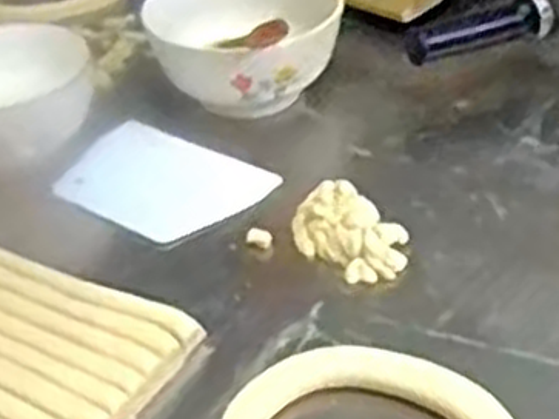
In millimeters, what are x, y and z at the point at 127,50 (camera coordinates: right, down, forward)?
(-135, -141, 934)

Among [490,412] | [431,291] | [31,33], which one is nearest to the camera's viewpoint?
[490,412]

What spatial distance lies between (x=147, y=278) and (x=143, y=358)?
3.90 inches

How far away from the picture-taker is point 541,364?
0.590 m

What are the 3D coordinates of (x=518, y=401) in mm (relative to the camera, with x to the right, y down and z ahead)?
(126, 101, 572)

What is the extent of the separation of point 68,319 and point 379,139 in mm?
293

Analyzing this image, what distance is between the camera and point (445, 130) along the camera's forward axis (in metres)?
0.803

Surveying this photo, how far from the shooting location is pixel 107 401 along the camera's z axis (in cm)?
55.8

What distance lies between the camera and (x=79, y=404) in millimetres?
554

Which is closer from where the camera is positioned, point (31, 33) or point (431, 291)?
point (431, 291)

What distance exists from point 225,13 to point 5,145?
20.5cm

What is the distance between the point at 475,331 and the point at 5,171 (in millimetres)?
354

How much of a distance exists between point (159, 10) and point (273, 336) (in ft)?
1.070

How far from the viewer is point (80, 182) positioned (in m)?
0.758

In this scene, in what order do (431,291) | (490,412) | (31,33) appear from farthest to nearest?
(31,33), (431,291), (490,412)

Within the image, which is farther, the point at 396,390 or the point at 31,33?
the point at 31,33

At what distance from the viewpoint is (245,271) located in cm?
67.3

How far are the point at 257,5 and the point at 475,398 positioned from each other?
408mm

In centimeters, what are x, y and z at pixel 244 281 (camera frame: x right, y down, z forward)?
(-2.2, 4.5, 66.5)

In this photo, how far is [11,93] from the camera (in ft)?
2.510

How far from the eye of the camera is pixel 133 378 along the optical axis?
56.9cm

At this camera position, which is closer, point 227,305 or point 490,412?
point 490,412

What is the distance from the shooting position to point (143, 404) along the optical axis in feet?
1.886
